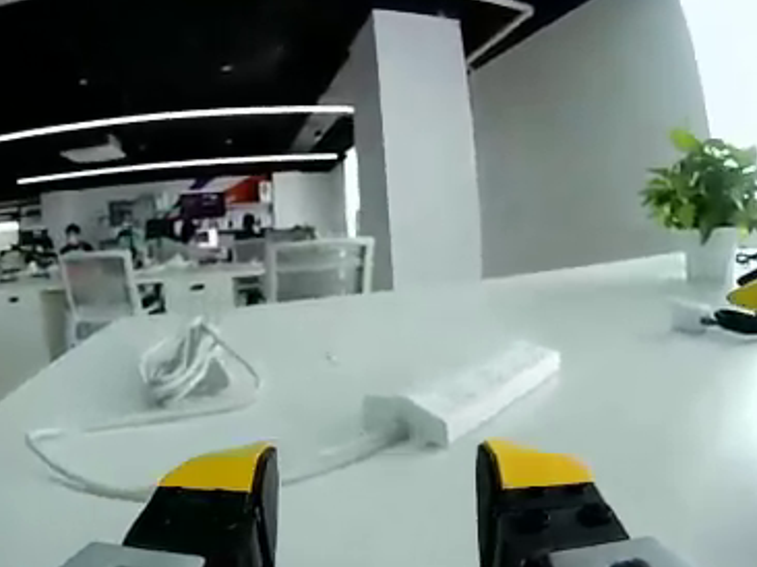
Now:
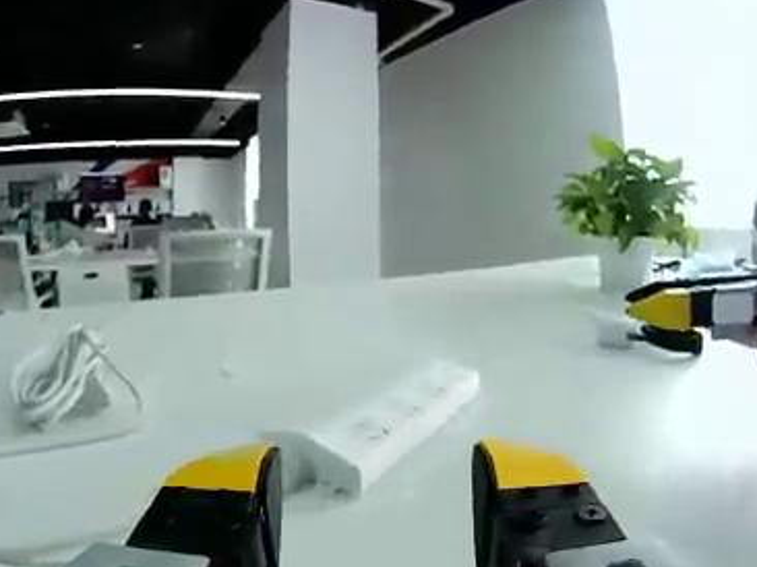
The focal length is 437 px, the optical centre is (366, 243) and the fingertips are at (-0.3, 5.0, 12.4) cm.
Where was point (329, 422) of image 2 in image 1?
[426, 388]
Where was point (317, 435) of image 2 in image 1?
[416, 397]
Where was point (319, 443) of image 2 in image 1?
[417, 404]
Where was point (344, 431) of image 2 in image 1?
[439, 395]
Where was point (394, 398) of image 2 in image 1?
[483, 371]
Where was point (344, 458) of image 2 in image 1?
[436, 416]
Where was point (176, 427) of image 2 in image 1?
[286, 402]
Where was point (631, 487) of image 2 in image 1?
[705, 463]
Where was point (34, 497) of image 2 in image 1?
[161, 454]
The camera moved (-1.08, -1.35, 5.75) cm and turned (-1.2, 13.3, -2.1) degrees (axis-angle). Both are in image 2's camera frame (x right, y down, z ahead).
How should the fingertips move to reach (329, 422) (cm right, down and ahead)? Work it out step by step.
Match in image 1: (426, 388)
Lens distortion: too large to triangulate
Depth ~ 27.8 cm
Right of the camera ~ -2.5 cm
Down from the camera ~ 12.1 cm
From the fingertips = (right, down, depth) - fingertips = (-2.5, 12.1, 27.8) - (-0.3, 5.0, 12.4) = (-2.2, 7.1, 15.4) cm
Between the fingers? no
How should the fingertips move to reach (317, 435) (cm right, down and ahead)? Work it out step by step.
Match in image 1: (416, 397)
Lens distortion: too large to triangulate
Depth ~ 26.4 cm
Right of the camera ~ -3.2 cm
Down from the camera ~ 12.5 cm
From the fingertips = (right, down, depth) - fingertips = (-3.2, 12.5, 26.4) - (-0.3, 5.0, 12.4) = (-2.9, 7.5, 14.0) cm
Between the fingers? no
